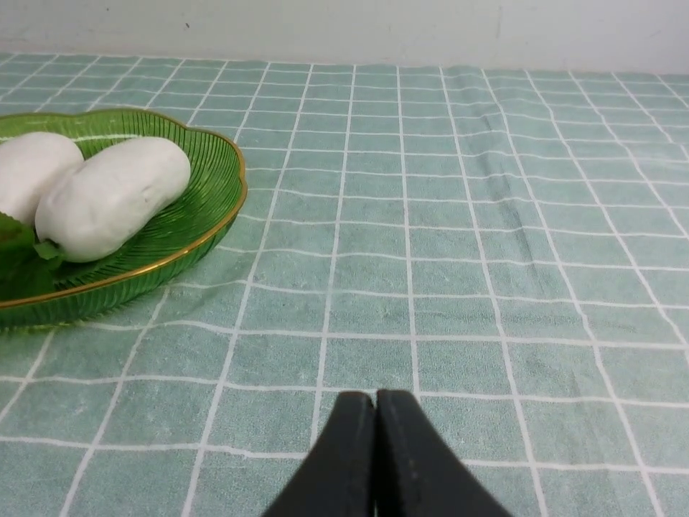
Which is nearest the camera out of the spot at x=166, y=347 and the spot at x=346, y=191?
The spot at x=166, y=347.
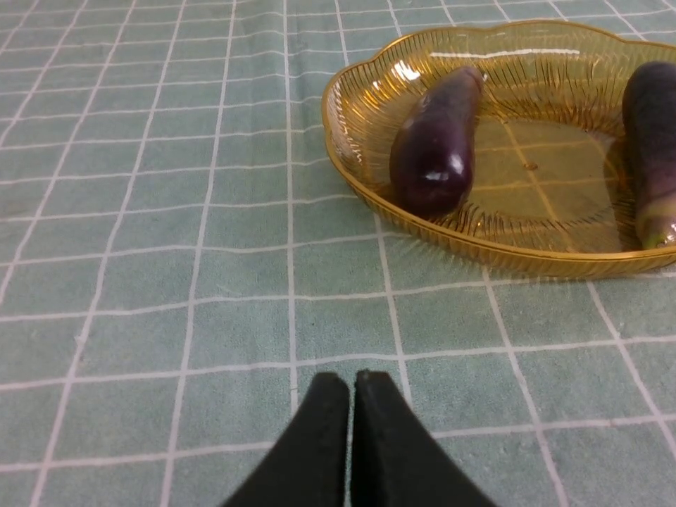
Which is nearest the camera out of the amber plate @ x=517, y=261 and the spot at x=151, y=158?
The amber plate @ x=517, y=261.
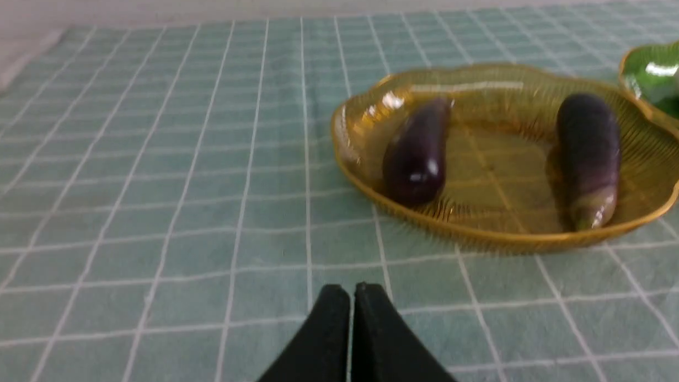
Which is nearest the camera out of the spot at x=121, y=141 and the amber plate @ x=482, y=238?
The amber plate @ x=482, y=238.
